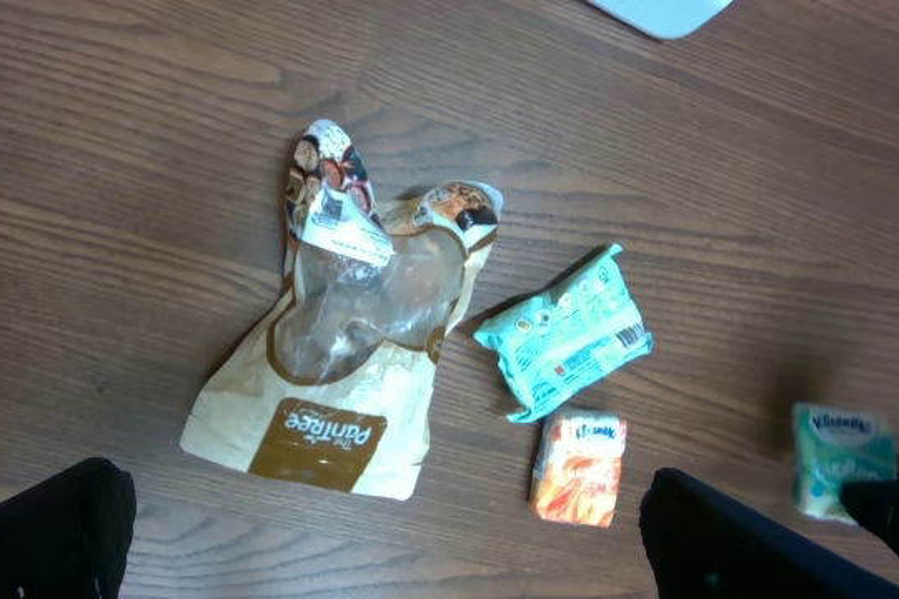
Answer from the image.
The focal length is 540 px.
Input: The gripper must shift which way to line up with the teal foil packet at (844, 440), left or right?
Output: Right.
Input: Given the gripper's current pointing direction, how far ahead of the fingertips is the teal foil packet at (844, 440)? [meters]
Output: 0.212 m.
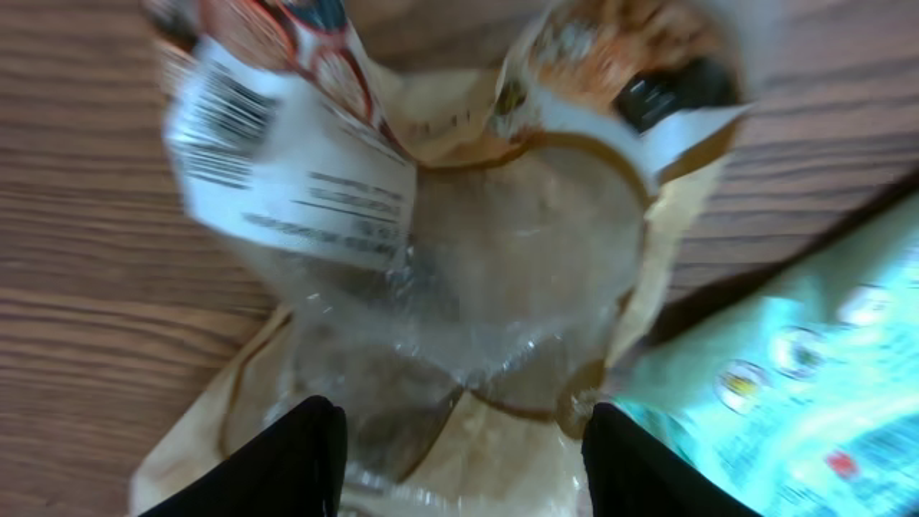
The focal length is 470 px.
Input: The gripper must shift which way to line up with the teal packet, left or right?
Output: Right.
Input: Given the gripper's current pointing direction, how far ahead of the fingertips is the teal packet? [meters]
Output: 0.019 m.
